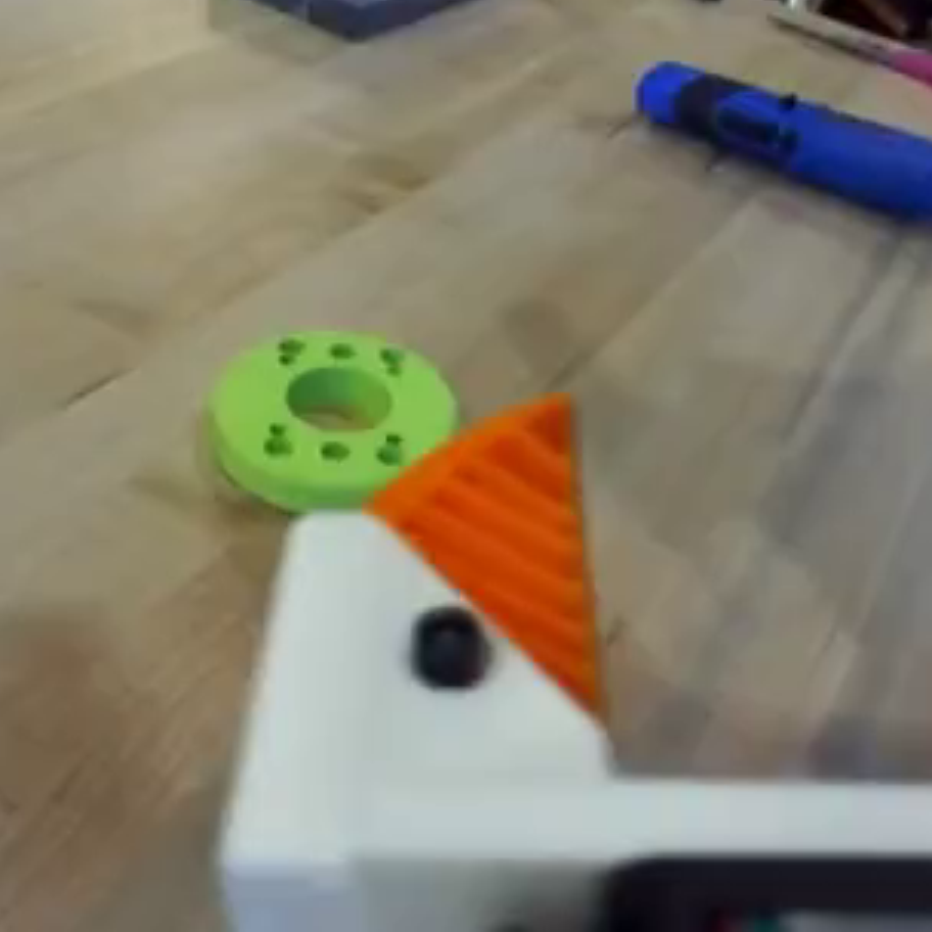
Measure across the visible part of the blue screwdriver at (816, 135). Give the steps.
Actual size ~ 4.7 cm
Edges: (801, 184), (826, 105)
Size in the image = sqrt((826 - 801)**2 + (184 - 105)**2) = 83 px
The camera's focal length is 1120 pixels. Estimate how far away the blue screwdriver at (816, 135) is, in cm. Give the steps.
Distance from the camera = focal length * actual size / size in the image = 1120 * 4.7 / 83 = 63.4 cm
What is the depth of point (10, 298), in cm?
44.8
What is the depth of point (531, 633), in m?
0.118
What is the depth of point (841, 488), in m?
0.449
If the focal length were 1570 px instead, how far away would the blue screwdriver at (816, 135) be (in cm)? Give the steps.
Distance from the camera = focal length * actual size / size in the image = 1570 * 4.7 / 83 = 88.9 cm
